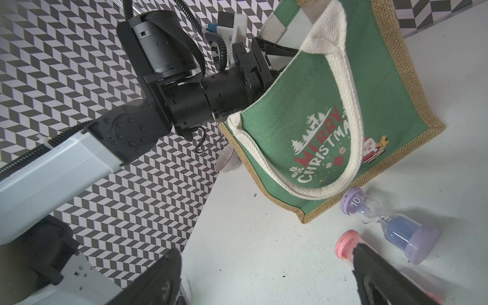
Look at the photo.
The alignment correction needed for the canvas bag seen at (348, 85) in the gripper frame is 3.1 inches to the right and 2.9 inches up.
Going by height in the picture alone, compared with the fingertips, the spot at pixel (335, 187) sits higher.
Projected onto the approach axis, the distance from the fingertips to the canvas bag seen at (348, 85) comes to 4.1 inches.
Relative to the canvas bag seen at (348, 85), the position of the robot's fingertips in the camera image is lower.
